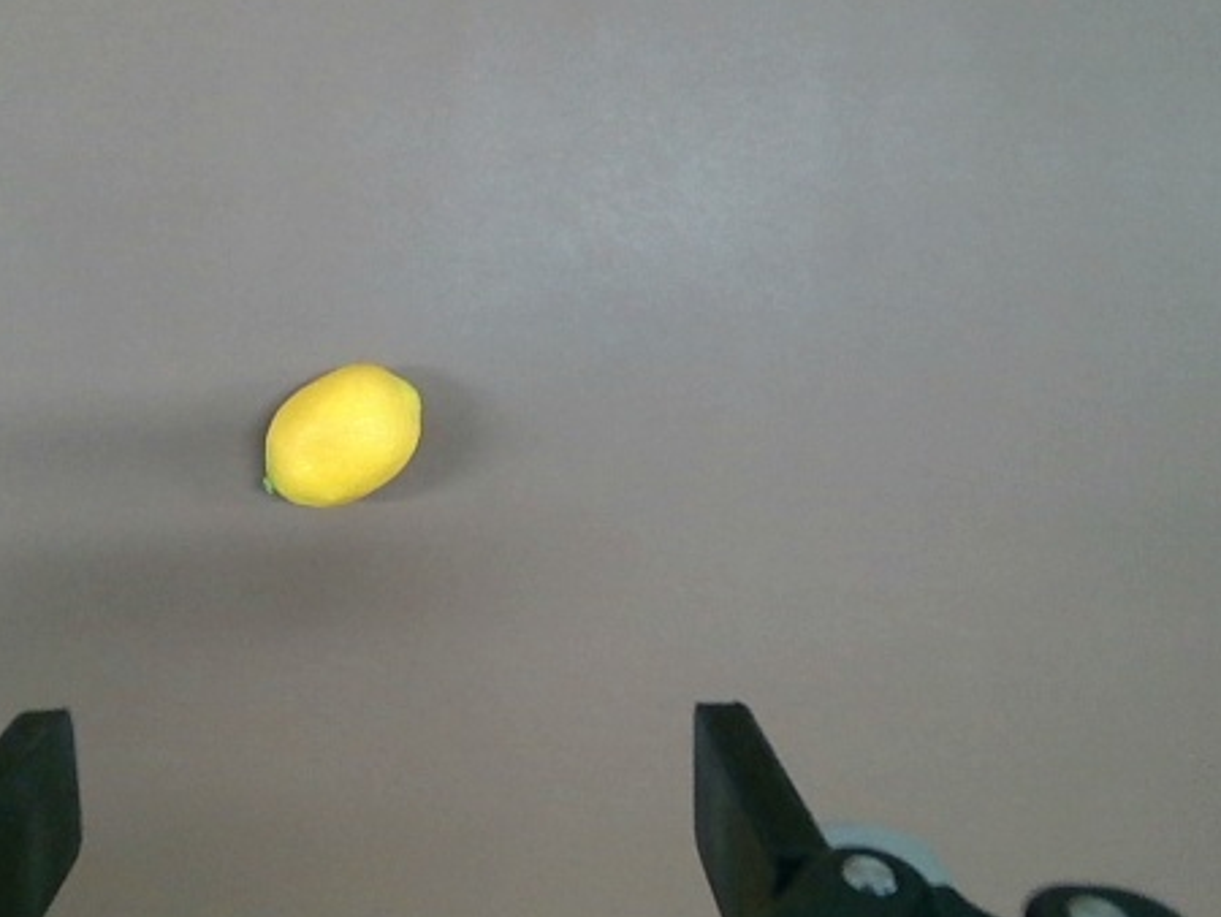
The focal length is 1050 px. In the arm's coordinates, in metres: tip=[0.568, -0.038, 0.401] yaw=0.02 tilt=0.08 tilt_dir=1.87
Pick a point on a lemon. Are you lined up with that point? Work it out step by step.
Lemon: at (345, 435)
Going straight down, the gripper lands at: (447, 421)
Gap right in the picture ≈ -0.047 m
Gap up in the picture ≈ 0.000 m
Picture right, in the arm's axes = (cos(yaw), sin(yaw)) = (cos(0.02), sin(0.02)) = (1.000, 0.020)
Picture up, in the arm's axes = (-sin(yaw), cos(yaw)) = (-0.020, 1.000)
Move = gap right · picture right + gap up · picture up = -0.047 · (1.000, 0.020) + 0.000 · (-0.020, 1.000) = (-0.047, -0.001) m
Target = tip + move = (0.568, -0.038) + (-0.047, -0.001) = (0.521, -0.039) m
Distance to move = √((-0.047)² + (-0.001)²) = 0.047 m
Lined up (within 0.02 m)? 0.047 ≥ 0.02, so no
